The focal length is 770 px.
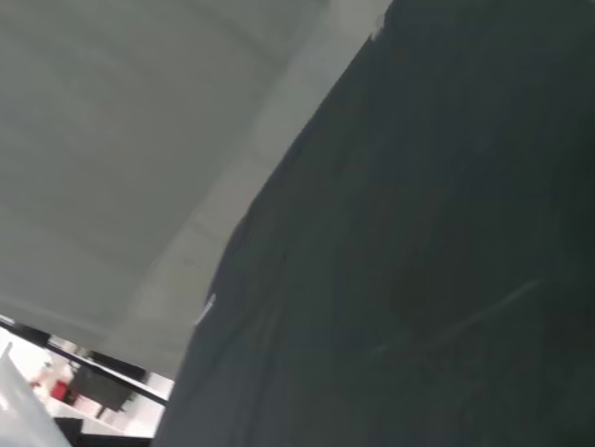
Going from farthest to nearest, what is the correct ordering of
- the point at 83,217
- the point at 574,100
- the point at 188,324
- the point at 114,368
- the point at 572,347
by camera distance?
the point at 114,368, the point at 188,324, the point at 83,217, the point at 574,100, the point at 572,347

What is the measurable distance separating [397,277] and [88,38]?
145.4 cm

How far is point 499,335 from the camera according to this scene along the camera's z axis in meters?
0.254

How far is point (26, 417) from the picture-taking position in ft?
0.422

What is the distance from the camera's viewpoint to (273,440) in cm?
40.2

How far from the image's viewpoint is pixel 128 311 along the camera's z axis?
207.2cm

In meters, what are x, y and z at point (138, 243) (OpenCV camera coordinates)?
(-0.401, 0.050, 1.955)

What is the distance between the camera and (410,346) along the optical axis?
0.311 meters

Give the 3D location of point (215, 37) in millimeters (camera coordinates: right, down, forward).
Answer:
(-176, -397, 1670)

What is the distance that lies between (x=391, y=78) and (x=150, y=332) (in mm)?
1640

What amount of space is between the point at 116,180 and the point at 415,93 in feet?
4.713

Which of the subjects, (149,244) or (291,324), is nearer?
(291,324)

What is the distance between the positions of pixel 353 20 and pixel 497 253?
143.5 cm

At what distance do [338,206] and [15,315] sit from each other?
1.737 metres

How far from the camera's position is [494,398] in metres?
0.238

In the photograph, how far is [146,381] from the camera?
14.416 feet

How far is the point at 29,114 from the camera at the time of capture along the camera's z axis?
1757 millimetres

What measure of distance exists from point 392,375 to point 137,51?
58.47 inches

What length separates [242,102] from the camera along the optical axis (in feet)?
5.731

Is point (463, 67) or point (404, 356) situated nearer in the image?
point (404, 356)

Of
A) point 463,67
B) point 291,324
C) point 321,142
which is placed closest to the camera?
point 463,67

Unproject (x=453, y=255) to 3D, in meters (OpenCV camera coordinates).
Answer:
(0.064, 0.013, 0.319)

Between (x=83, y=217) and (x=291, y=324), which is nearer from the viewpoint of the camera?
(x=291, y=324)
